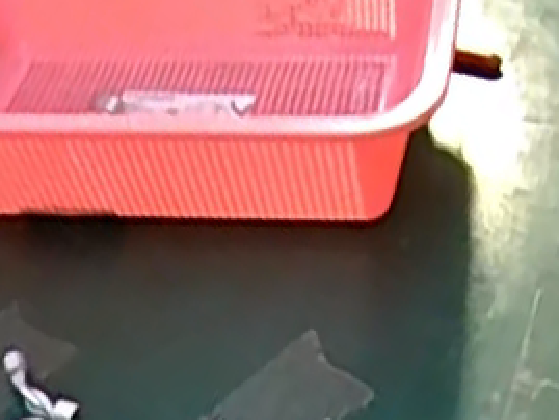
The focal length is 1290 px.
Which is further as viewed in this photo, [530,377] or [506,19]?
[506,19]

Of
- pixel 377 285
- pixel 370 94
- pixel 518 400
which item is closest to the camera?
pixel 518 400

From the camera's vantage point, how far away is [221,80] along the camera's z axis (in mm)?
653

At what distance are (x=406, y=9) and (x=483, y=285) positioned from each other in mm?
172

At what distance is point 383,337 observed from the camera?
1.648 feet

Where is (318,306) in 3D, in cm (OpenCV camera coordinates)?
(1.6, 3.9, 51.7)

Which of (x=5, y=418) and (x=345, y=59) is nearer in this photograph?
(x=5, y=418)

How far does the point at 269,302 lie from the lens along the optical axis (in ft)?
1.716

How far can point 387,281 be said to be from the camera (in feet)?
1.725

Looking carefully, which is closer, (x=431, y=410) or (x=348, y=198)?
(x=431, y=410)

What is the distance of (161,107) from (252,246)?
0.367ft

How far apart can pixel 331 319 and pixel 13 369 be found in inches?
4.88

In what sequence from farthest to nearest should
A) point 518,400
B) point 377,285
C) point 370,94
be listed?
1. point 370,94
2. point 377,285
3. point 518,400

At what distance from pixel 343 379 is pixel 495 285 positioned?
0.251 feet

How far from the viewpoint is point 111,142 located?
0.522m

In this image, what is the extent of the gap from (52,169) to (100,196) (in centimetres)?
2.3

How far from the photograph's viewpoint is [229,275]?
538 millimetres

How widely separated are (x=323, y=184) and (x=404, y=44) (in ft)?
0.425

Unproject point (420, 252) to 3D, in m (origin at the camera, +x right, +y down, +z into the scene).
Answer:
(0.059, 0.018, 0.534)

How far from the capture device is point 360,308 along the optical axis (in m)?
0.516

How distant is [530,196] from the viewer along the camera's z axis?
1.824ft

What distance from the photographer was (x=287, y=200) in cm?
53.9

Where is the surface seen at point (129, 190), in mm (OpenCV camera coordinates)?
(-63, -8, 548)
